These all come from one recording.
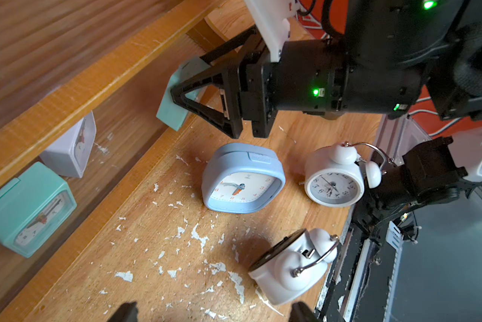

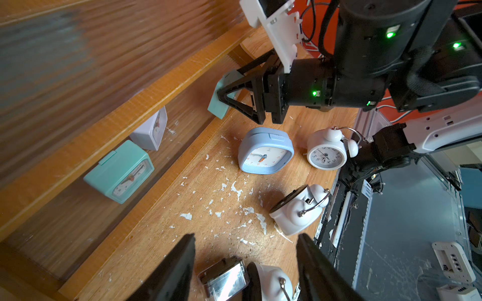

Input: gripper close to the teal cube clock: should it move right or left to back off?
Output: right
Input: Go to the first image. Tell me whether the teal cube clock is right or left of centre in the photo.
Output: left
